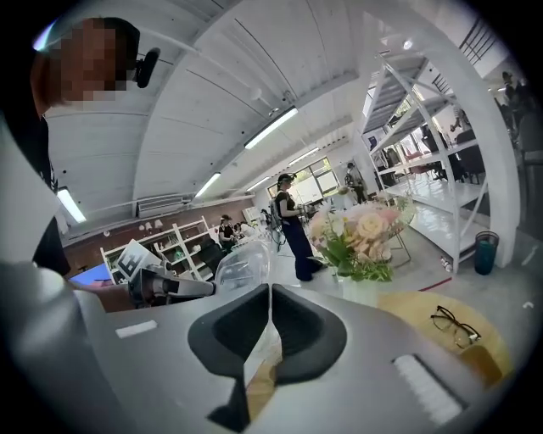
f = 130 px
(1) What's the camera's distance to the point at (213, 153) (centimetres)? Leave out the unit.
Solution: 250.2
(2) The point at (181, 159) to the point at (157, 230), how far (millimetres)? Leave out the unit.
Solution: 2045
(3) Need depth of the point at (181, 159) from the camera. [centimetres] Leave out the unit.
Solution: 216.6
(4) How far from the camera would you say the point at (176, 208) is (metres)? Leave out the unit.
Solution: 3.684
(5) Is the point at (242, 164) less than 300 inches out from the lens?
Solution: Yes
